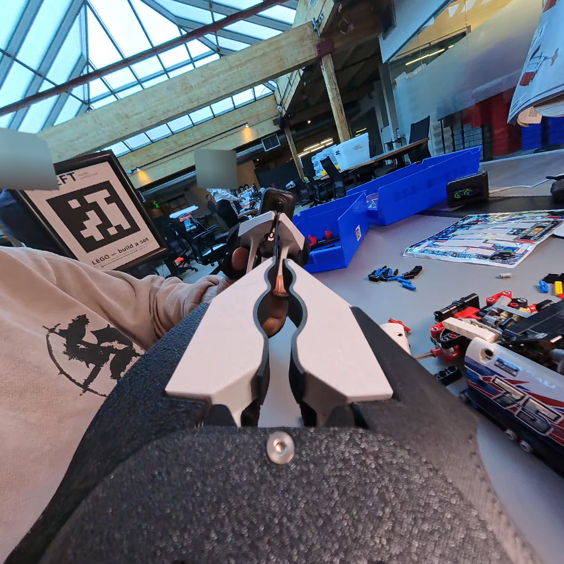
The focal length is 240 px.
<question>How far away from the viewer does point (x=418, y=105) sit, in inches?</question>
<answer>Approx. 186.0in.</answer>
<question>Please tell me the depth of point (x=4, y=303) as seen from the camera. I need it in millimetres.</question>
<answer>Approx. 245mm.</answer>
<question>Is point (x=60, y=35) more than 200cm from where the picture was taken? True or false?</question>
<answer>True.</answer>
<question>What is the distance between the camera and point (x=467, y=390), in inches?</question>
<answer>Approx. 7.0in.</answer>
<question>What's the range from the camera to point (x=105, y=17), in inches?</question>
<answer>Approx. 162.3in.</answer>
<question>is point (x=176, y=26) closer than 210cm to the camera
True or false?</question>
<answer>False.</answer>
